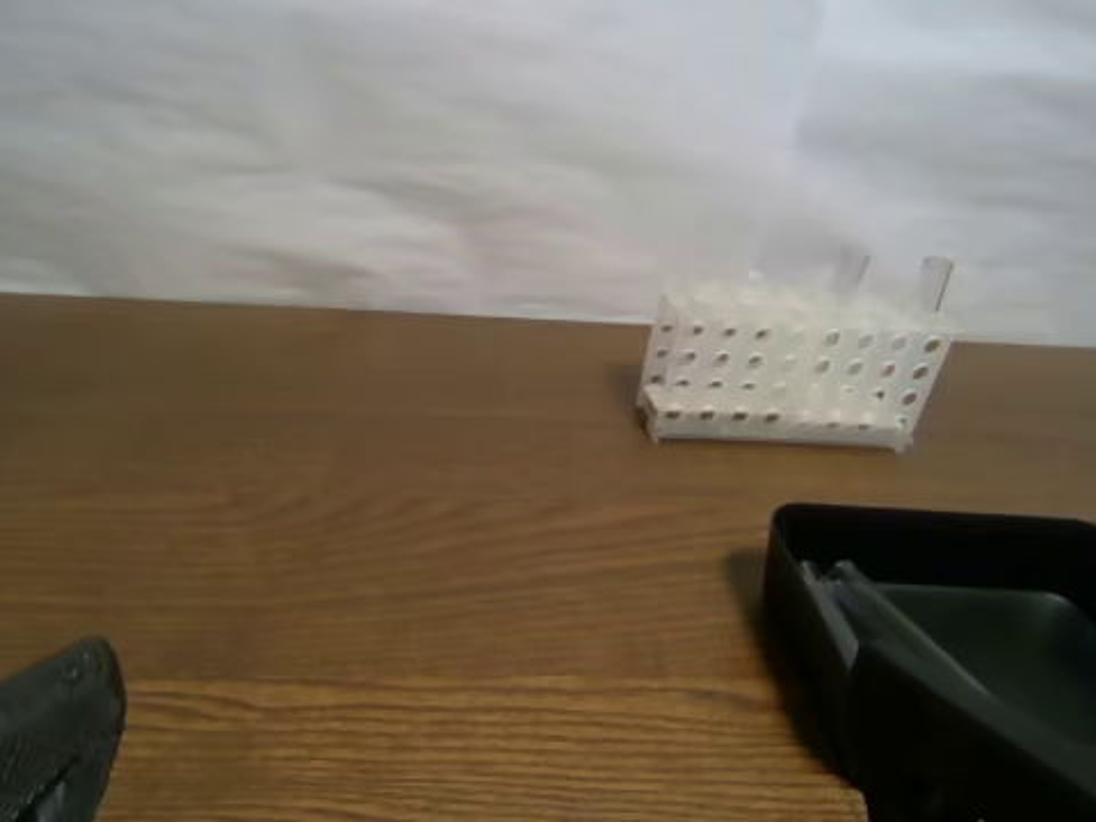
1. How much jaw opening does the rack at 795,364 require? Answer in cm. Digits only.
10.1
2. What's the overall length of the rack at 795,364? Answer in cm. Digits only.
18.8
